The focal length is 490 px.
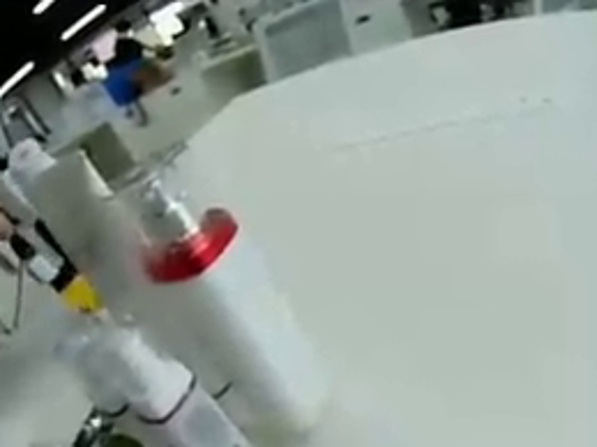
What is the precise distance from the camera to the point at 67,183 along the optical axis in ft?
0.673

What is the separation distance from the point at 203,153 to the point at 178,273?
0.742 m

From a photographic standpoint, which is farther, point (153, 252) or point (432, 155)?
point (432, 155)

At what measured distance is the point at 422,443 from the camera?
21.8cm

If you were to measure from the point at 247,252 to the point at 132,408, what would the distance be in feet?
0.284

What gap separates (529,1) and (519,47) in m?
2.411

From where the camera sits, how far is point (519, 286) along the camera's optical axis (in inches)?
11.26

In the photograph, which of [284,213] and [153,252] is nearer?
[153,252]

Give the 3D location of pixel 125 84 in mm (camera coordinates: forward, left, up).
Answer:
(3025, 1097, 982)

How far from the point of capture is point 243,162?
0.739 meters

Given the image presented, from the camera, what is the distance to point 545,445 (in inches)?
7.42

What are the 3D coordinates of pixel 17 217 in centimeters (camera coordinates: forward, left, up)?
(46.5, 29.8, 2.2)

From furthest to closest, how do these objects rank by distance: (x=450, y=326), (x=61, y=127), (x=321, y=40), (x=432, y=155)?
(x=61, y=127)
(x=321, y=40)
(x=432, y=155)
(x=450, y=326)

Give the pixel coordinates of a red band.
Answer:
[192, 252]

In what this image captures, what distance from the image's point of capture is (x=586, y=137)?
0.415 metres

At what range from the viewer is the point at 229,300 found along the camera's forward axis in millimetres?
207

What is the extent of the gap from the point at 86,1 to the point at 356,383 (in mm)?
5560

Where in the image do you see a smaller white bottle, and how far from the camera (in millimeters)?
(185, 415), 191 millimeters

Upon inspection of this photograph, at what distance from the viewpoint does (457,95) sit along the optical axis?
0.628m
